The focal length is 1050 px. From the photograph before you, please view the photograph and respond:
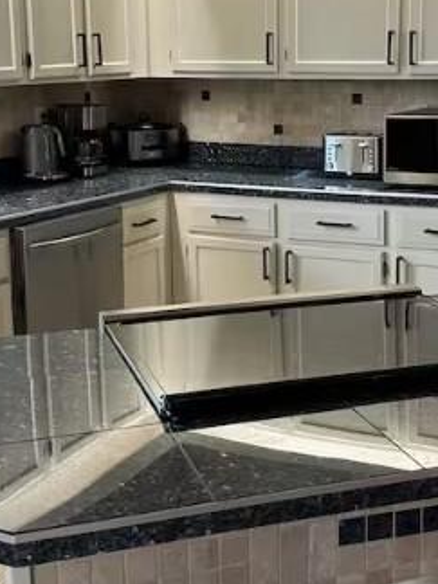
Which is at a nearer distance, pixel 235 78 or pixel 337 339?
pixel 337 339

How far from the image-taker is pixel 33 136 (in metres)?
4.81

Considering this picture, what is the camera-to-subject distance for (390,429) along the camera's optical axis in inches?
67.5

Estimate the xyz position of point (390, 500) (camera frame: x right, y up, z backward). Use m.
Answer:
(0.25, -0.30, -1.54)

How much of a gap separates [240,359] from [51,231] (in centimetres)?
226

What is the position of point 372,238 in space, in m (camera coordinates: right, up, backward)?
(0.65, 0.23, -4.41)

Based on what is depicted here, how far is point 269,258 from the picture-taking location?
15.3ft

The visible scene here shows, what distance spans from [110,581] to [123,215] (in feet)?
9.62

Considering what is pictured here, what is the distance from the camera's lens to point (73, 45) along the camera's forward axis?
467cm

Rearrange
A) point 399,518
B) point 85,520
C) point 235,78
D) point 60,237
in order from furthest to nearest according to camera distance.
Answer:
point 235,78 > point 60,237 > point 399,518 > point 85,520

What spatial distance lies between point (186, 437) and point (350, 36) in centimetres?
326

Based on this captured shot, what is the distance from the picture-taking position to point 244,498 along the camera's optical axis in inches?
58.5

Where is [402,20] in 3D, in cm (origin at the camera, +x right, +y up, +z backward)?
(80, 118, -448)

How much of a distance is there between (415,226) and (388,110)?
87 centimetres

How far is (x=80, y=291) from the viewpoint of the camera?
4330 mm

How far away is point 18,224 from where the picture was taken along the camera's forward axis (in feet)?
13.1

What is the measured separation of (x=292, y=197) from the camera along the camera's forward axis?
179 inches

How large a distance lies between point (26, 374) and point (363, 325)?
2.37 ft

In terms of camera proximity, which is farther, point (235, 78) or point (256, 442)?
point (235, 78)

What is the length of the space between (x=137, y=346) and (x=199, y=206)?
2706mm

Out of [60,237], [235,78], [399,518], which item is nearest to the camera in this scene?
[399,518]

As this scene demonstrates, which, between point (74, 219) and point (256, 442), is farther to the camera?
point (74, 219)

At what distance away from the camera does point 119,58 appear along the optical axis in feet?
16.2
